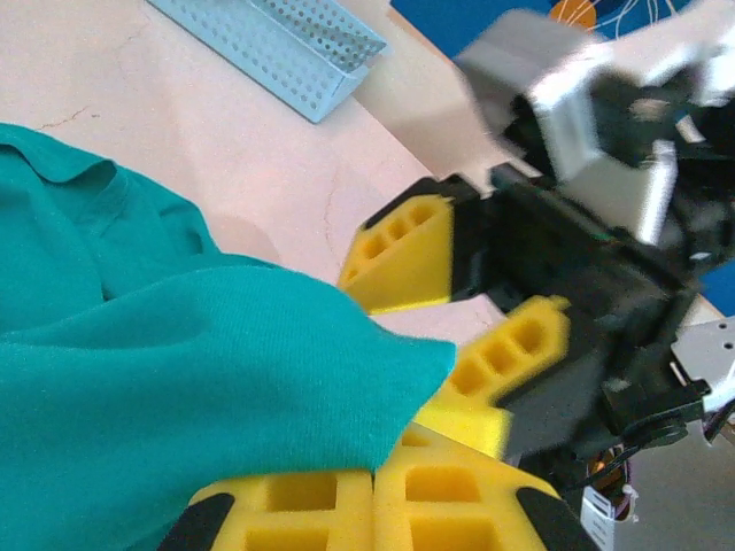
Question: Quick check: how far is the surface at (451,324) from the surface at (606,370)?
Answer: Approximately 0.351 m

Question: What's the depth of the surface at (570,171) in this frame?
Answer: Approximately 0.141 m

Question: What's the distance to the surface at (606,370) from the camera position?
Answer: Approximately 0.148 m

